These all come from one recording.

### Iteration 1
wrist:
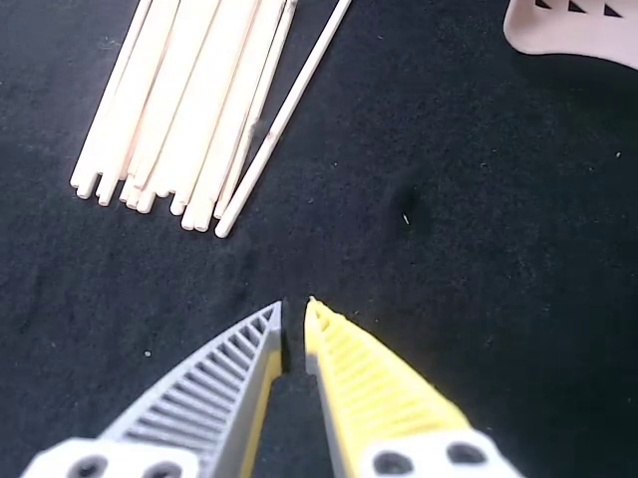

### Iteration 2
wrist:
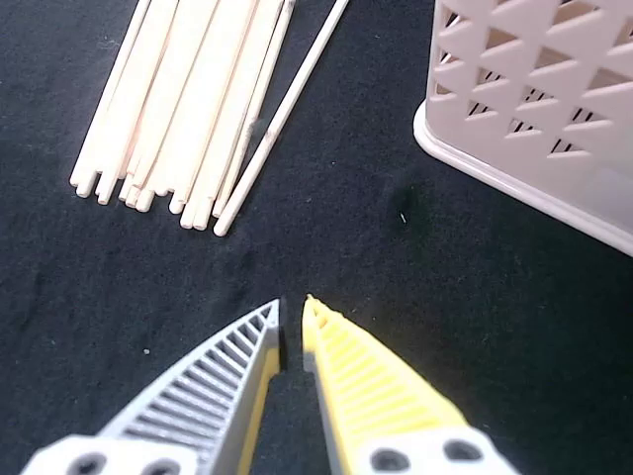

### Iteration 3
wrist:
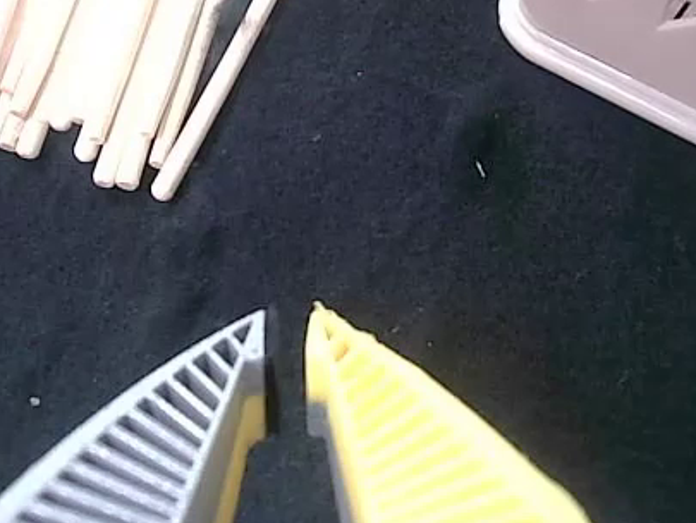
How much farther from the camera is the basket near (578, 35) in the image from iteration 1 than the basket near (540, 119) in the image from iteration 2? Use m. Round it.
0.06 meters
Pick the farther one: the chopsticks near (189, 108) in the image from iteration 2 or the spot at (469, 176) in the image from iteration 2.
the chopsticks near (189, 108) in the image from iteration 2
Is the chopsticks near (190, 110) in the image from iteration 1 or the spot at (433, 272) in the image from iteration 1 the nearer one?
the spot at (433, 272) in the image from iteration 1
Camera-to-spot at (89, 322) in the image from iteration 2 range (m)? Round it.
roughly 0.18 meters
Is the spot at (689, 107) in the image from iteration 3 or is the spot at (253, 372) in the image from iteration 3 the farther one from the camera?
the spot at (689, 107) in the image from iteration 3
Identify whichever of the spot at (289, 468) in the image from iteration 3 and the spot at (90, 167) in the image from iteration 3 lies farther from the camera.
the spot at (90, 167) in the image from iteration 3
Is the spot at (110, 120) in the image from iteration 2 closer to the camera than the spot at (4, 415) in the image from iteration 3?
no
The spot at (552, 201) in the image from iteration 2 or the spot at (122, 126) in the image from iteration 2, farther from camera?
the spot at (122, 126) in the image from iteration 2
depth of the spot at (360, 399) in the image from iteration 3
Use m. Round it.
roughly 0.11 meters
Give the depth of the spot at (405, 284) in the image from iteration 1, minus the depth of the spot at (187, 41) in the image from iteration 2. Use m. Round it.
-0.06 meters
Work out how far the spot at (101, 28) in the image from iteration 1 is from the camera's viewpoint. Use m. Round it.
roughly 0.25 meters
